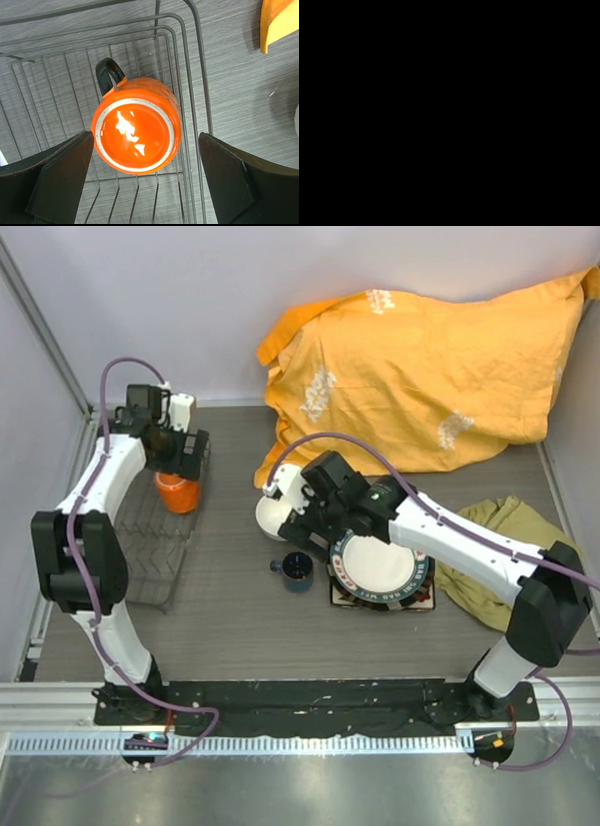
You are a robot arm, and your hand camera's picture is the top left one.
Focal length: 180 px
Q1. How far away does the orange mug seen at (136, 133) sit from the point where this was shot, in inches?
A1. 6.3 in.

